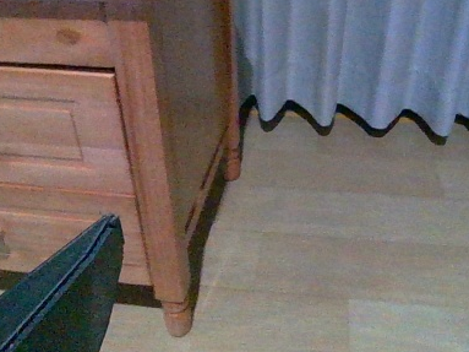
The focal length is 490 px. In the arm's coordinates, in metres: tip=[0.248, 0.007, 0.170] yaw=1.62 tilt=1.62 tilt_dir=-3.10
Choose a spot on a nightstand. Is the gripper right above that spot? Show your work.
Nightstand: at (169, 69)
Spot straight below the gripper: below the image
Gap right in the image ≈ -0.120 m
Gap up in the image ≈ 0.376 m
Image right, in the arm's axes = (cos(yaw), sin(yaw)) = (cos(1.62), sin(1.62)) = (-0.049, 0.999)
Image up, in the arm's axes = (-sin(yaw), cos(yaw)) = (-0.999, -0.049)
Move = gap right · image right + gap up · image up = -0.120 · (-0.049, 0.999) + 0.376 · (-0.999, -0.049) = (-0.370, -0.138) m
Goal = tip + move = (0.248, 0.007) + (-0.370, -0.138) = (-0.122, -0.131) m
Distance to move = √((-0.370)² + (-0.138)²) = 0.395 m
Lined up (within 0.02 m)? 0.395 ≥ 0.02, so no
